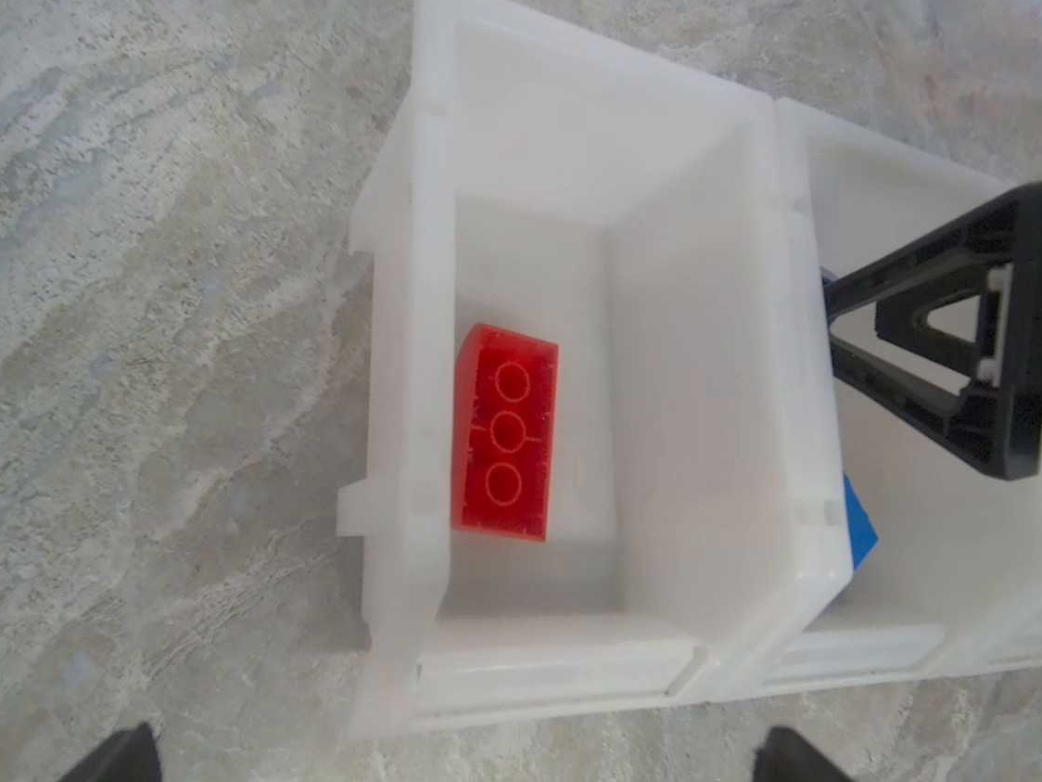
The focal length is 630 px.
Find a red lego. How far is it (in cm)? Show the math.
Position in the image: (508, 365)
Edge pixels: (495, 533), (509, 332)
Size in the image = sqrt((509 - 495)^2 + (533 - 332)^2) = 201 px
Actual size ≈ 6.3 cm
Depth = focal length * actual size / size in the image = 630 * 6.3 / 201 = 19.7 cm
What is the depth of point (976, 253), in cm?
16.4
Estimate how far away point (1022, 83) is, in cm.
43.2
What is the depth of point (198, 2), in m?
0.218
